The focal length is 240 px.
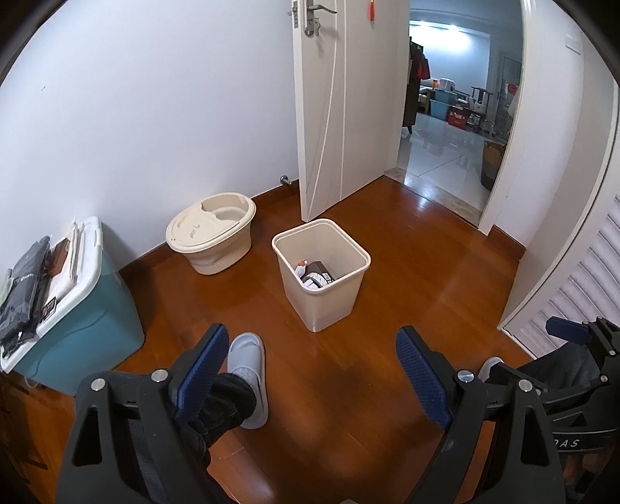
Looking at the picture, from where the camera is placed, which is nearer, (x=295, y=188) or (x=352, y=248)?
(x=352, y=248)

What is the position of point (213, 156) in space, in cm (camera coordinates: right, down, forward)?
(-40.1, -44.5, 88.6)

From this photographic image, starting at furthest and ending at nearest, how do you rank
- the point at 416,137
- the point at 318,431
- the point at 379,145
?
the point at 416,137 > the point at 379,145 > the point at 318,431

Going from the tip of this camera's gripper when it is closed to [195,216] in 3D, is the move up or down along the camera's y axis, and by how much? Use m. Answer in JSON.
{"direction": "up", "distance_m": 0.220}

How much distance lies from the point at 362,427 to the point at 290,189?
1147 mm

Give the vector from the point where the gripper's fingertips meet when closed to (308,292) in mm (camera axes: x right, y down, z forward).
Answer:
(-1, 36, 439)

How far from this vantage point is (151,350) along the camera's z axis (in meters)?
0.68

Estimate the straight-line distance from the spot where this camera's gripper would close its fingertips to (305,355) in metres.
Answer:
0.61

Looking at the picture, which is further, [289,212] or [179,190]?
[289,212]

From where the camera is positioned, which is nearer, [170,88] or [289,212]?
[170,88]

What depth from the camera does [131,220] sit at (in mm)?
775

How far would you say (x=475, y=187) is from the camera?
4.786ft

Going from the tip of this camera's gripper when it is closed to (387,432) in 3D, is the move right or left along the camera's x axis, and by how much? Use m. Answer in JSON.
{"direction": "right", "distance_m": 0.215}

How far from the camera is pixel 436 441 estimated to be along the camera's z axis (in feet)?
1.53

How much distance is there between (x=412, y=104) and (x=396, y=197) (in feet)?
5.48

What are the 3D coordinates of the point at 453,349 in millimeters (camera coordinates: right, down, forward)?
(490, 293, 665)

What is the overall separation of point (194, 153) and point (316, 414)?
1.01 m

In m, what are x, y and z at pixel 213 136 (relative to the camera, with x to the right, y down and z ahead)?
(-0.388, -0.514, 0.826)

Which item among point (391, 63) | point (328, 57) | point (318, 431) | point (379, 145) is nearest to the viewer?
point (318, 431)

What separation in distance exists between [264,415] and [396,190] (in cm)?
133.0

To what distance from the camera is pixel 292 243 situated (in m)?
0.72

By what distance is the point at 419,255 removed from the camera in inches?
38.06

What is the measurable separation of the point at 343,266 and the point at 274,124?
0.74 m

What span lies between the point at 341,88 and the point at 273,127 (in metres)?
0.37

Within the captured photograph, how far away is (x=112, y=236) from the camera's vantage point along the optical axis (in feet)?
2.42

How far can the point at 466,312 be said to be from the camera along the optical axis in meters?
0.76

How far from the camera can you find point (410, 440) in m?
0.48
